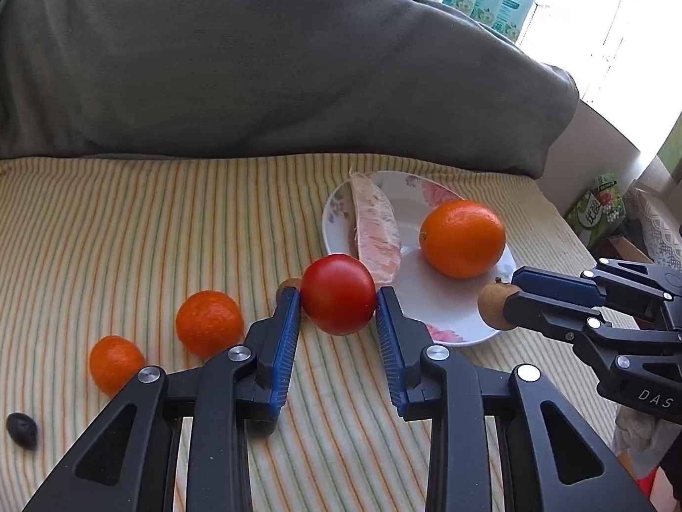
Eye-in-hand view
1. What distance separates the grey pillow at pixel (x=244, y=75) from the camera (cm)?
22.7 centimetres
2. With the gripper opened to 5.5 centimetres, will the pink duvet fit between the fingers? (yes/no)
This photo doesn't show any pink duvet.
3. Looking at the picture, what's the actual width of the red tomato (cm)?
2.9 centimetres
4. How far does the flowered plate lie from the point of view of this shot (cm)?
20.1 centimetres
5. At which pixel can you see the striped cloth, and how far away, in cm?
(x=96, y=235), 18.3 centimetres
